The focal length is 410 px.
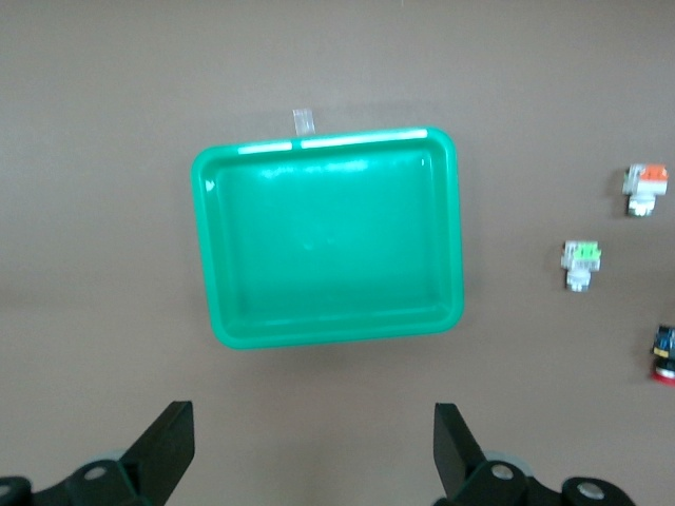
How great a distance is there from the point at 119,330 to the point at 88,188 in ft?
0.651

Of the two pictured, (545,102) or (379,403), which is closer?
(545,102)

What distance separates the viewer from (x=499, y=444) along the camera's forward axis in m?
0.592

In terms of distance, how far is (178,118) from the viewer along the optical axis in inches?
20.64

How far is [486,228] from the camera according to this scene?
544mm

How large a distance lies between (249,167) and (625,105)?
0.491 meters

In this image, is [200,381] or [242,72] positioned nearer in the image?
[242,72]

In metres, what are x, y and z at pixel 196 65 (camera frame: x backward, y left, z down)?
(-0.515, 0.183, -0.243)

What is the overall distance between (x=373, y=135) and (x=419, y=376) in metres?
0.335

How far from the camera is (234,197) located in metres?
0.538

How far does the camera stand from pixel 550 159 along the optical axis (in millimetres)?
530

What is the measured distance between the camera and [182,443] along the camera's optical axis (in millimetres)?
141

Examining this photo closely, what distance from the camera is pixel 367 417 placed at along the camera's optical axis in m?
0.586

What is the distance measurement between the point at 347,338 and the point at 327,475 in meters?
0.226

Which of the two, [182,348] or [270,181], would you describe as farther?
[182,348]

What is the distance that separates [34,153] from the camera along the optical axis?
532 mm

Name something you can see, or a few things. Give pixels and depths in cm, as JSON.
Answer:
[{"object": "green tray", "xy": [328, 236], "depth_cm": 54.6}]

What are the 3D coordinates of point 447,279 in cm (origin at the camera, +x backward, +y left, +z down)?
(-53.3, -13.9, 2.9)
